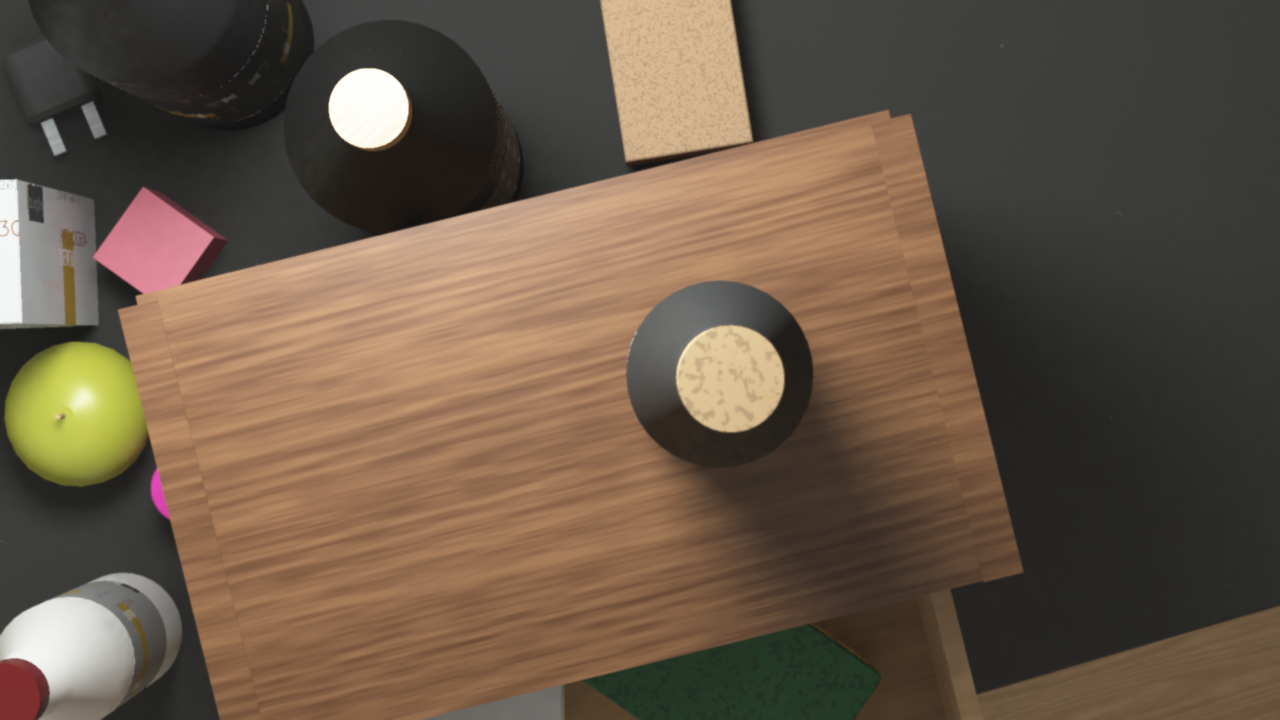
<question>is the bottle at (719,374) more distant from the lens than pixel (213,104)</question>
<answer>no</answer>
<question>is pixel (78,457) more distant from the lens than pixel (240,650)</question>
<answer>yes</answer>
<question>is the block at (159,244) more distant from the lens than pixel (433,718)</question>
<answer>yes</answer>
<question>is pixel (479,203) more distant from the lens than pixel (1175,390)</question>
<answer>no</answer>
<question>how far away is pixel (81,237) from the camera in this shot
Use mm. No need to be exact. Spell it out.</question>
<answer>one thousand one hundred ninety-five millimetres</answer>
